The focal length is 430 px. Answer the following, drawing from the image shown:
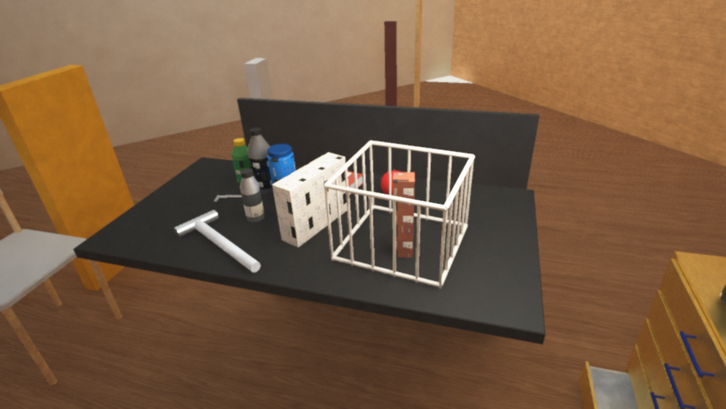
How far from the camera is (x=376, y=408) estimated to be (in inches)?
65.37

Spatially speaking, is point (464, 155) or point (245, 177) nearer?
point (464, 155)

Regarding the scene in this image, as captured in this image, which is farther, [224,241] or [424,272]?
[224,241]

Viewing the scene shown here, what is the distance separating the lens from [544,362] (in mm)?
1807

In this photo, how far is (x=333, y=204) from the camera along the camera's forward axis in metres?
1.10

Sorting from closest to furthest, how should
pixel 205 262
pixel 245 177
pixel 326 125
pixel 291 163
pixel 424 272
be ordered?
pixel 424 272, pixel 205 262, pixel 245 177, pixel 291 163, pixel 326 125

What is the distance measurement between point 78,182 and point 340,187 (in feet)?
6.07

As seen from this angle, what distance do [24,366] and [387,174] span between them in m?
1.89

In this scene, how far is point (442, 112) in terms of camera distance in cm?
148.4

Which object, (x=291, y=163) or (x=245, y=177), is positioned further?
(x=291, y=163)

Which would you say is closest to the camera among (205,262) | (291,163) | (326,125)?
(205,262)

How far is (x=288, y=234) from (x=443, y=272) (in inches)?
14.71

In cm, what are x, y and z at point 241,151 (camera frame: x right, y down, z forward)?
(-35.9, -15.7, 127.7)

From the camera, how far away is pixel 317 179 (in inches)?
40.21

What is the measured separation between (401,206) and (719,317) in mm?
914

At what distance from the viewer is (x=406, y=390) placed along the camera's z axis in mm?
1721

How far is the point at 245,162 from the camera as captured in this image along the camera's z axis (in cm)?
128.9

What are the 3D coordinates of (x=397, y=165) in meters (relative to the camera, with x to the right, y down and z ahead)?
(0.131, -0.146, 1.641)

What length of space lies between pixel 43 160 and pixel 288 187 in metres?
1.62

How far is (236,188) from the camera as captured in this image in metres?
1.30

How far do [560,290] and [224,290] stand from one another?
172.5cm

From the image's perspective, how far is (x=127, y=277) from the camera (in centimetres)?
239.1

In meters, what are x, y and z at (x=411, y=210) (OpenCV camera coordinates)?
(0.102, 0.013, 0.916)
